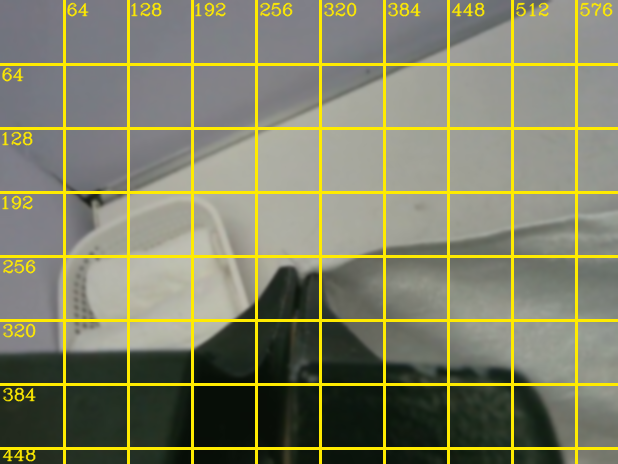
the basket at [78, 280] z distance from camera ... 57.9 centimeters
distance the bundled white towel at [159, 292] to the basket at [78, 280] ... 13.3 centimeters
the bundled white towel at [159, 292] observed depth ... 54.6 centimeters
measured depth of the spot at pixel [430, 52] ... 72.3 centimeters
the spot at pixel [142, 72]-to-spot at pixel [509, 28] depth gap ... 11.8 centimeters
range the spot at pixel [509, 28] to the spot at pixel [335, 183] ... 42.8 centimeters
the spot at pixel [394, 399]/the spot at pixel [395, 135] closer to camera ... the spot at pixel [394, 399]
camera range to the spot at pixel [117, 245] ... 60.4 centimeters
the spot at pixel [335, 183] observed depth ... 63.8 centimeters
